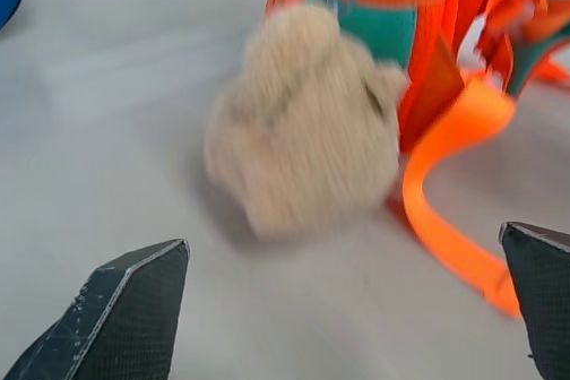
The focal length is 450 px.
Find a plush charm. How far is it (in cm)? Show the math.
Pixel: (301, 145)
Endpoints: (256, 233), (360, 43)
Size in pixels = √((360 - 256)² + (233 - 43)²) = 217 px
Actual size ≈ 7.8 cm
Depth = focal length · actual size / size in pixels = 450 · 7.8 / 217 = 16.2 cm
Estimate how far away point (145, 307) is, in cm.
7.7
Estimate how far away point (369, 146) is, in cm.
16.0
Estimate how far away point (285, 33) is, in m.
0.149
